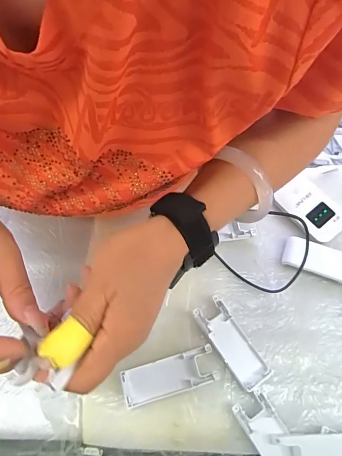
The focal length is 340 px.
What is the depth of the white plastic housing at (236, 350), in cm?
40.5
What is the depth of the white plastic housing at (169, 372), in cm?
38.8
